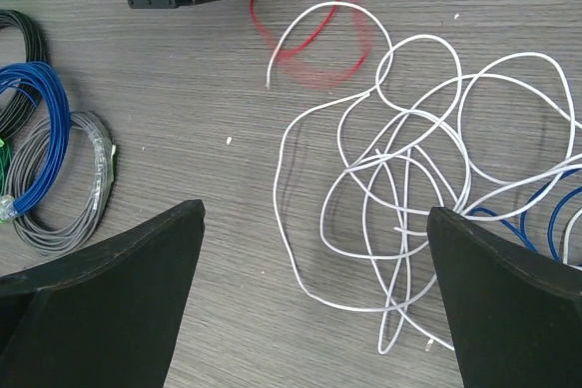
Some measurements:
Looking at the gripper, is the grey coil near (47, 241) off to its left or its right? left
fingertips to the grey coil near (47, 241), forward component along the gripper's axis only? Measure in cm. 7.6 cm
